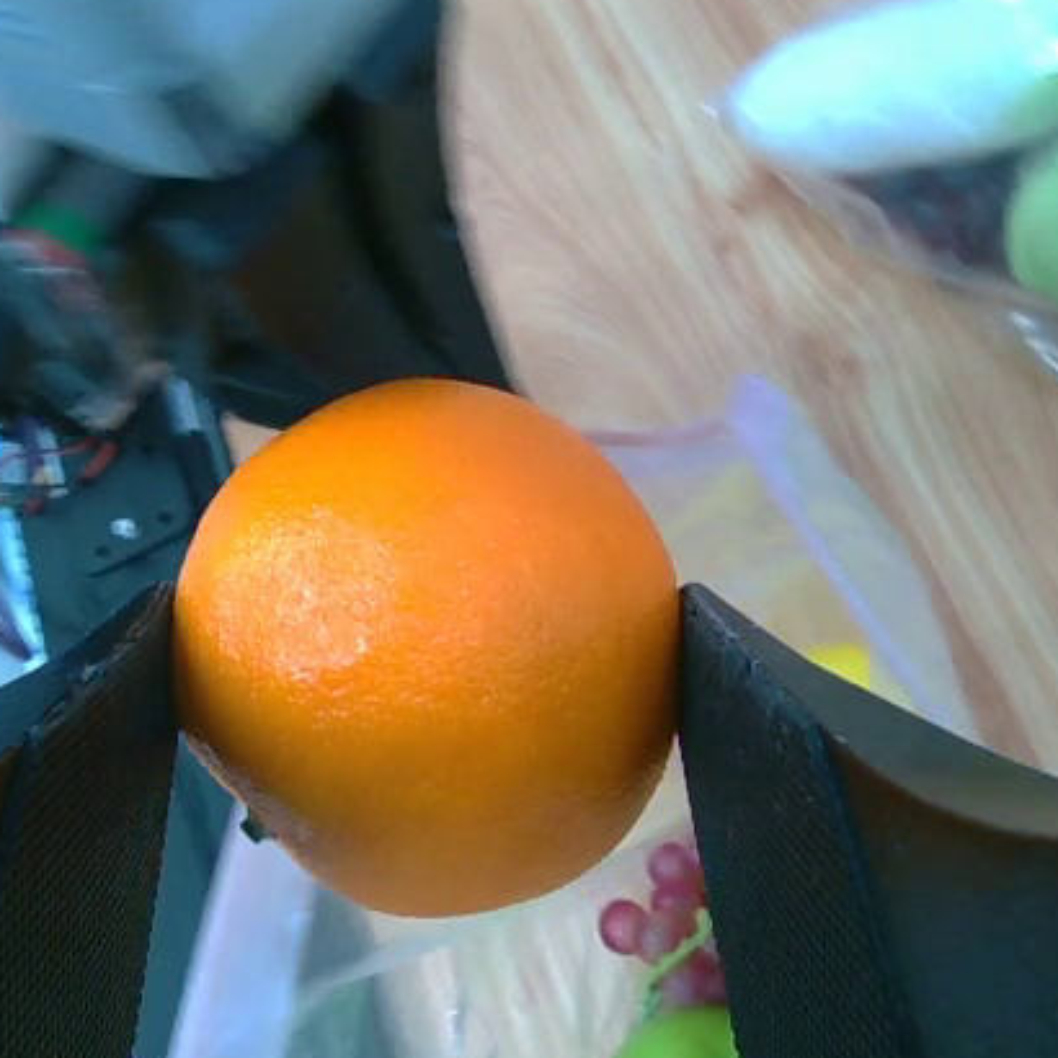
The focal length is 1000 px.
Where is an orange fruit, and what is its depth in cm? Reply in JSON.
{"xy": [432, 612], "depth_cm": 11.8}
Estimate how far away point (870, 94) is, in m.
0.337
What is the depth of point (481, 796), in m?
0.117
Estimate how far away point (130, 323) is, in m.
0.138
